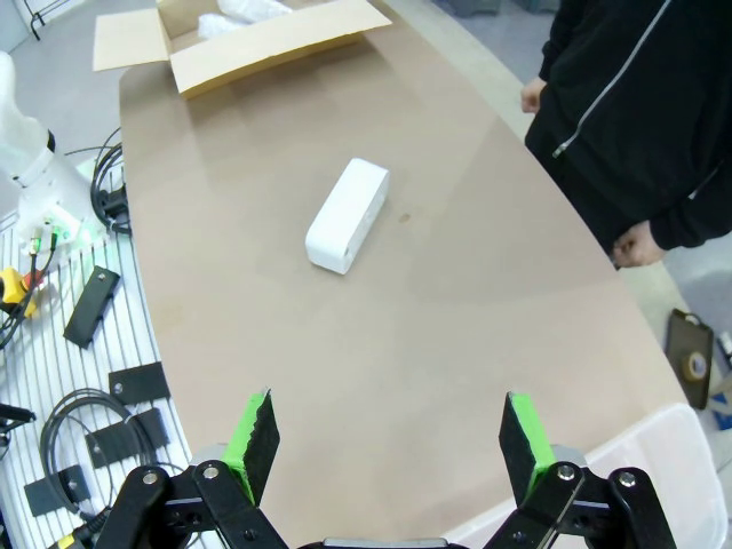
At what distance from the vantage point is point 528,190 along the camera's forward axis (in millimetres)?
565

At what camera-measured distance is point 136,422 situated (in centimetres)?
54.1

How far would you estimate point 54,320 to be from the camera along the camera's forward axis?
62.6cm

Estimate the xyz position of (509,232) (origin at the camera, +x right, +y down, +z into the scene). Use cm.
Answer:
(19.3, -6.8, 53.4)

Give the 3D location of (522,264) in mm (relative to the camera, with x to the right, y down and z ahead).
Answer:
(203, -24, 515)

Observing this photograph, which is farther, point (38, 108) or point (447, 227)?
point (38, 108)

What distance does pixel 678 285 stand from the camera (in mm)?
1493

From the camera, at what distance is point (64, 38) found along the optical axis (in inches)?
88.53

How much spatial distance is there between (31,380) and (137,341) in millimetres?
258

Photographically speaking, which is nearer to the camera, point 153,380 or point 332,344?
point 332,344

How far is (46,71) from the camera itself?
6.779 feet

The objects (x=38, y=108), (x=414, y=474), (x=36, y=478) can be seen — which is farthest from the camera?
(x=38, y=108)

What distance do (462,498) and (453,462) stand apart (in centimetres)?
4.2

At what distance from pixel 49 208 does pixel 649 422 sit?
965 millimetres

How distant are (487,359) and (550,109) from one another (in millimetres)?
481

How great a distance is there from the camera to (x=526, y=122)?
69.87 inches

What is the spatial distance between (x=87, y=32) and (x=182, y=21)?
2708 millimetres

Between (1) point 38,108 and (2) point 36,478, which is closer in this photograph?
(2) point 36,478

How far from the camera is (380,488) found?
1.342 ft

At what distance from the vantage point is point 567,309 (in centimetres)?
49.1

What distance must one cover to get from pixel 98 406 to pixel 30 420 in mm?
127

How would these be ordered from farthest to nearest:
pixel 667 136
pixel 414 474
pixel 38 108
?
pixel 38 108, pixel 667 136, pixel 414 474

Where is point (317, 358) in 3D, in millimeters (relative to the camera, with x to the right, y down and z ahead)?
(-56, 86, 467)
